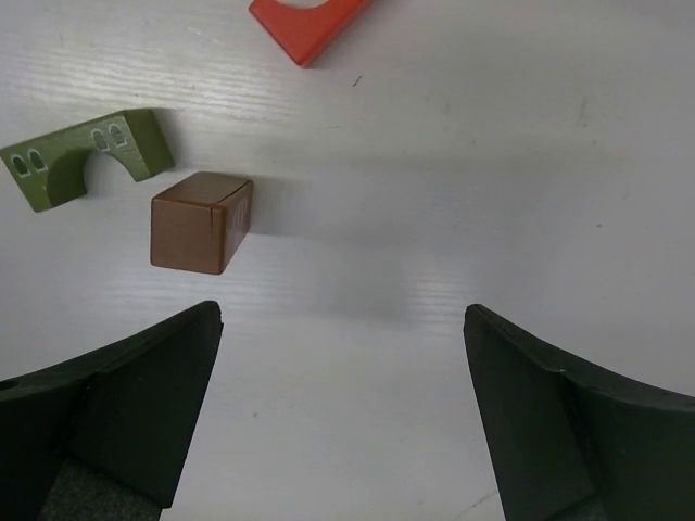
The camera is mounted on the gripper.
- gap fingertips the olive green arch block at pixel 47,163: 14.8 centimetres
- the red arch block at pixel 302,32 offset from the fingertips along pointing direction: 9.9 centimetres
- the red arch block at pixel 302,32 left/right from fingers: 1.7 centimetres left
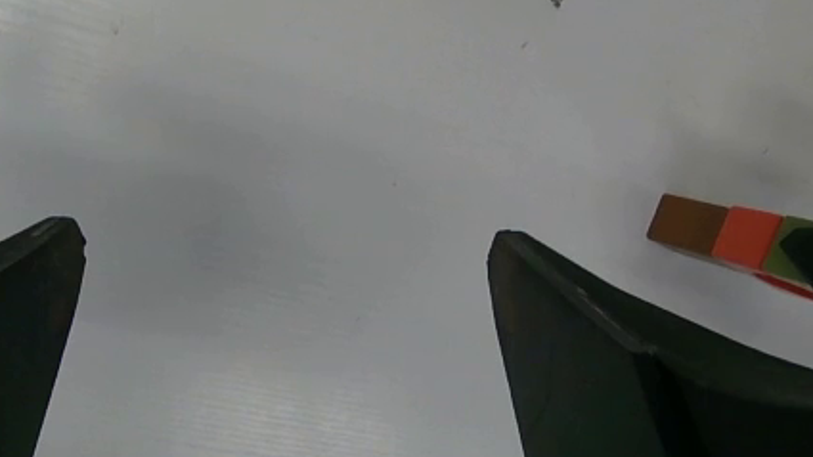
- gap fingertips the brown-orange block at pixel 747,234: 32.5 centimetres
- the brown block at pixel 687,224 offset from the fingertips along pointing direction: 16.0 centimetres
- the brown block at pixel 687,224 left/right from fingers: 21.9 centimetres right
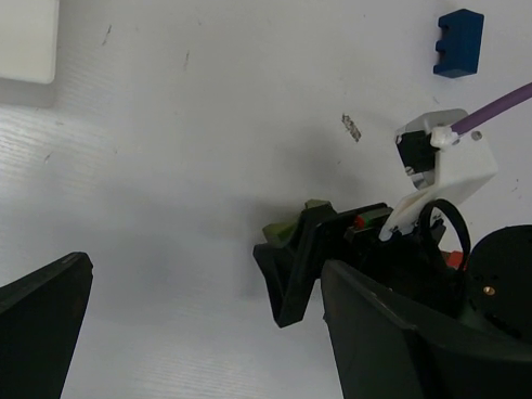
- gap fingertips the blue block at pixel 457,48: 41.1 centimetres
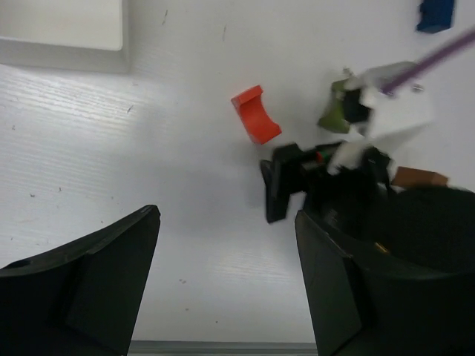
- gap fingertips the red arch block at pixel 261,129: 20.2 centimetres
